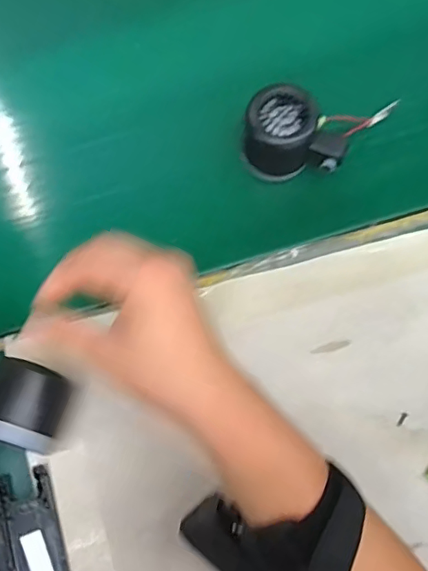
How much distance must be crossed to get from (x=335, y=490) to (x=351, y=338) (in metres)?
0.164

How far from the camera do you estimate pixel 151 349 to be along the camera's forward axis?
26.6cm

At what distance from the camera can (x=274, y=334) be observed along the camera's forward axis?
0.410m

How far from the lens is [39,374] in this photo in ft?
1.144

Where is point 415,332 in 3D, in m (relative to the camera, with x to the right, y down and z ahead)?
(0.152, 0.039, 0.421)

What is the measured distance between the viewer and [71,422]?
15.24 inches

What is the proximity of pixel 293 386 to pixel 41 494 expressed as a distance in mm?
201

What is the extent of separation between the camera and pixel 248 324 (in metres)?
0.414

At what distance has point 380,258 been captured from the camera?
437 millimetres

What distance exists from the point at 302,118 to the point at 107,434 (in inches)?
11.19

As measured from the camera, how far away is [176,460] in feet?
1.253

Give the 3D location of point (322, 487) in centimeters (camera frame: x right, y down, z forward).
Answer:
(5.7, 10.7, 27.6)

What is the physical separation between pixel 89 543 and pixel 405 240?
0.333 metres

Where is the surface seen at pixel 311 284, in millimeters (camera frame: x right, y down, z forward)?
(74, 2, 429)

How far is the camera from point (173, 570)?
0.355 meters

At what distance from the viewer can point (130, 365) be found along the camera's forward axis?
276 mm

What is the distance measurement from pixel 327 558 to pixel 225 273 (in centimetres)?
23.4
